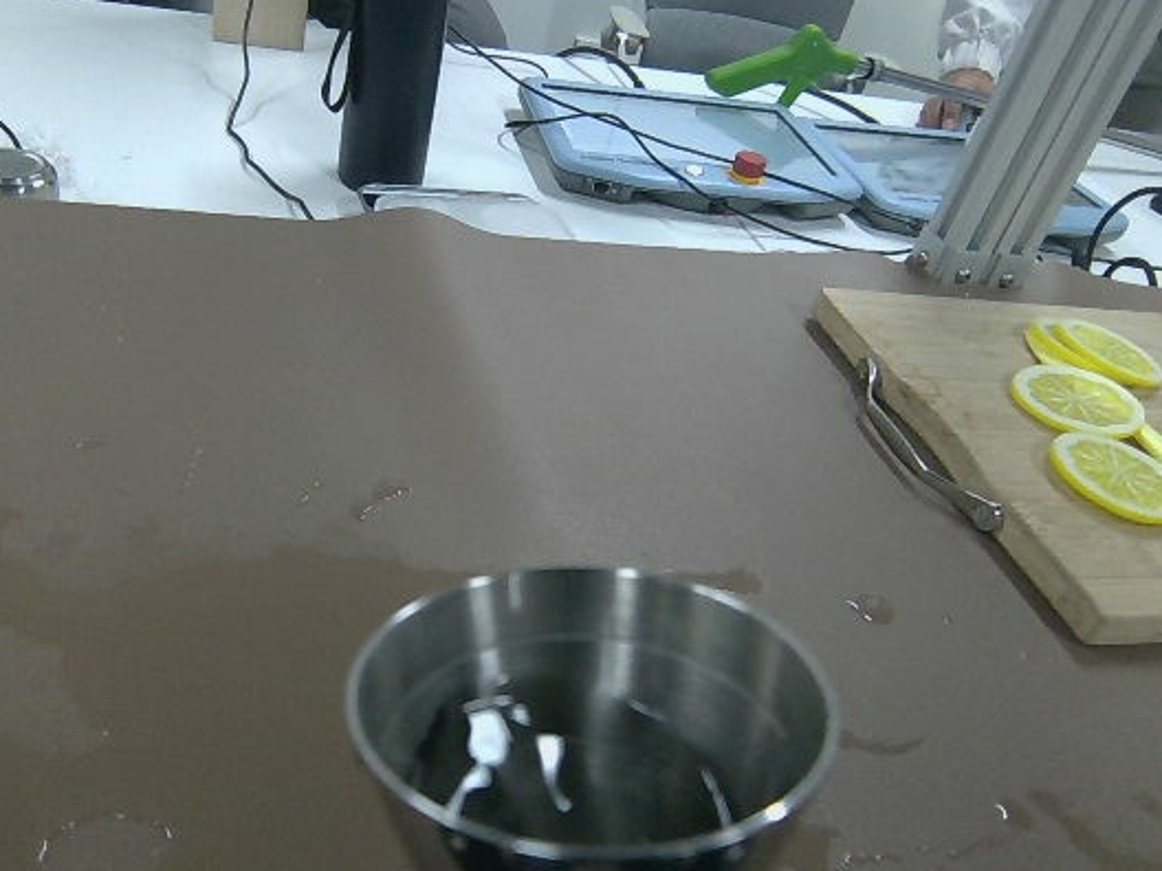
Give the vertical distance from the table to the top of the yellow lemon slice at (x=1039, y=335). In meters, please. Roughly 0.026m.
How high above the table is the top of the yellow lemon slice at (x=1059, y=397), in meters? Roughly 0.028m.
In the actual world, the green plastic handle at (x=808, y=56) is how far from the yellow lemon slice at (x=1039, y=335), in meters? Roughly 0.632m.
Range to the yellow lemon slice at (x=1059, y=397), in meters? Roughly 0.489m.
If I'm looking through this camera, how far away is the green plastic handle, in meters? Roughly 1.068m.
